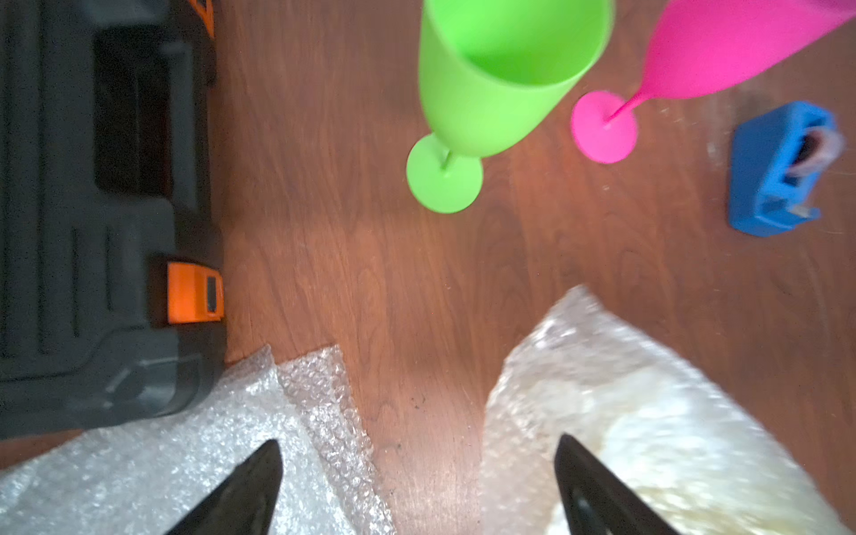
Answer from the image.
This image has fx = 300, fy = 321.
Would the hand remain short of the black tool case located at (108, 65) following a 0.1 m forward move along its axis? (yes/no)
yes
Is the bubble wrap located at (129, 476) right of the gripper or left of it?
With respect to the fingers, the bubble wrap located at (129, 476) is located on the left.
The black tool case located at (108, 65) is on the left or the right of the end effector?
Relative to my fingers, the black tool case located at (108, 65) is on my left.
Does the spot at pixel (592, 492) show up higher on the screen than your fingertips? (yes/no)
No.
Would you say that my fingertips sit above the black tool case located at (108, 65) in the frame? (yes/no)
No.
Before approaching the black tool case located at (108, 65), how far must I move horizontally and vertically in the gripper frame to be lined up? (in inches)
The sideways and vertical offset from the gripper's axis to the black tool case located at (108, 65) is 8.1 in left and 4.5 in up.
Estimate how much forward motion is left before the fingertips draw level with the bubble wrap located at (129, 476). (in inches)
In the pointing direction, the distance still to close between the jaws and the bubble wrap located at (129, 476) is 2.8 in.
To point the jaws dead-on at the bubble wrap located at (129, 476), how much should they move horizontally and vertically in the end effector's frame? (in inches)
The alignment correction needed for the bubble wrap located at (129, 476) in the end effector's frame is 8.4 in left and 5.3 in down.
